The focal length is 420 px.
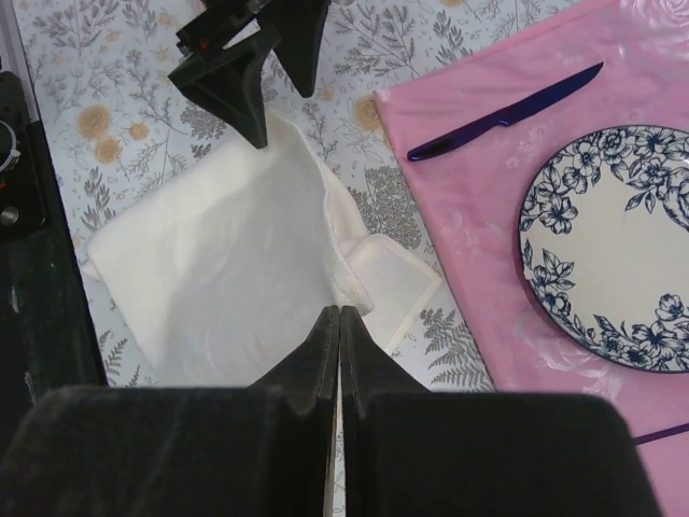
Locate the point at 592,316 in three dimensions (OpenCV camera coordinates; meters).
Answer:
(0.213, 0.045, 0.360)

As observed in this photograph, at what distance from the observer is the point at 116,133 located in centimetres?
45.1

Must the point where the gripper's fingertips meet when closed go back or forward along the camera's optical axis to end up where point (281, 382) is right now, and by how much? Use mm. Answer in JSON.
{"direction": "back", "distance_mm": 69}

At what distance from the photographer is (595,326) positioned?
14.01 inches

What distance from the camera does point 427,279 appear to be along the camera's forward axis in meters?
0.389

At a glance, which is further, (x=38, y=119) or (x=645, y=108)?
(x=38, y=119)

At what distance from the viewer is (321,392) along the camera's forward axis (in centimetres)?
7.6

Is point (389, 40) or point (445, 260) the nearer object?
point (445, 260)

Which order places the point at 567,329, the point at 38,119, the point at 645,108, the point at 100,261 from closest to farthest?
the point at 567,329 → the point at 100,261 → the point at 645,108 → the point at 38,119

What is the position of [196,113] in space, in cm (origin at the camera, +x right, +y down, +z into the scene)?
(-15.8, -15.9, 44.7)

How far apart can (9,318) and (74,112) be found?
0.229m

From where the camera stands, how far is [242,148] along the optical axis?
361 mm

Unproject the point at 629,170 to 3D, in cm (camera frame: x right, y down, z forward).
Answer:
(26.0, -8.5, 38.3)

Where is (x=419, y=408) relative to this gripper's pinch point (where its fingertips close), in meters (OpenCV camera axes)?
(0.007, -0.008, -0.117)

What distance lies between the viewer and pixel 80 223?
434 millimetres

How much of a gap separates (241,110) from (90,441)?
1.031 feet

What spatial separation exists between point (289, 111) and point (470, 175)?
0.196 metres

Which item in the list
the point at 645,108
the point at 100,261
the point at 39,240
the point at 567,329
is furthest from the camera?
the point at 39,240

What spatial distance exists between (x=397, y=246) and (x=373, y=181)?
6.9 centimetres

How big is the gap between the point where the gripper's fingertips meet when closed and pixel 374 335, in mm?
240

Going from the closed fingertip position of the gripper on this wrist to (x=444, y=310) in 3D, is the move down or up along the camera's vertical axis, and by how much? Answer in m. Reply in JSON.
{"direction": "down", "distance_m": 0.024}

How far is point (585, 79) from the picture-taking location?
0.410 meters

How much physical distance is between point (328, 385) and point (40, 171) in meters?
0.509

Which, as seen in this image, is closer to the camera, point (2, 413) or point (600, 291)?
point (600, 291)

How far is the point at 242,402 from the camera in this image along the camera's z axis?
0.033m

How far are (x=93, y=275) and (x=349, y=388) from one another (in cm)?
42.6

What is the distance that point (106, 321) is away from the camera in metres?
0.410
